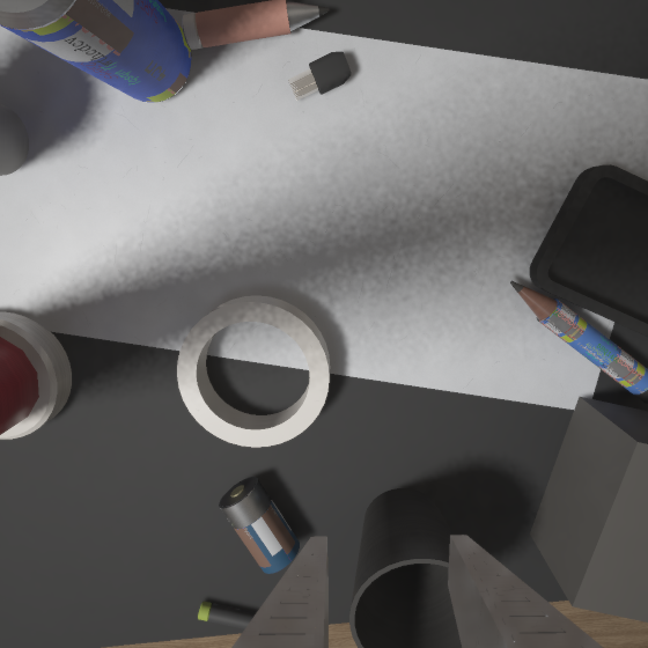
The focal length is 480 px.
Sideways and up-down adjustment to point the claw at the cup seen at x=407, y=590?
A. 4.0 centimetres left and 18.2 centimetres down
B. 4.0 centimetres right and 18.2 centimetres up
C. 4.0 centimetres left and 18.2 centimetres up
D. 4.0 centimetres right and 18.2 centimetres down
D
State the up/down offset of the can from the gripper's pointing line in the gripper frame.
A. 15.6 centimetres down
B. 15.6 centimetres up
B
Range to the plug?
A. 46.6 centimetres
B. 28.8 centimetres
B
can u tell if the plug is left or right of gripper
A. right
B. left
B
